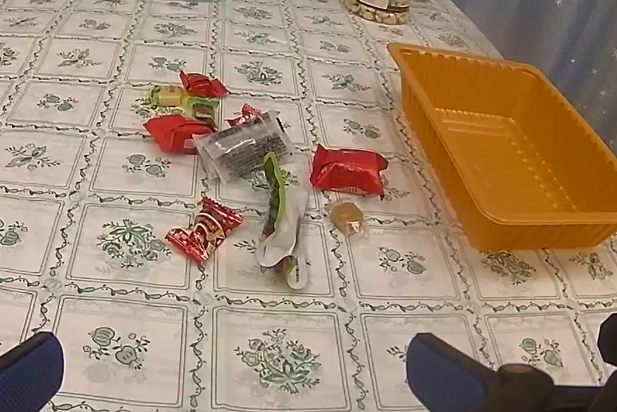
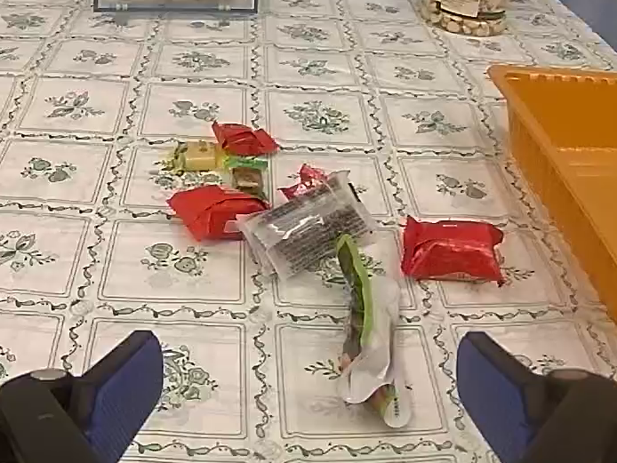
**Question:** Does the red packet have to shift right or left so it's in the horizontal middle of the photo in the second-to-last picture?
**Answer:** right

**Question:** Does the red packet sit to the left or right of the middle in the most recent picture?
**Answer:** right

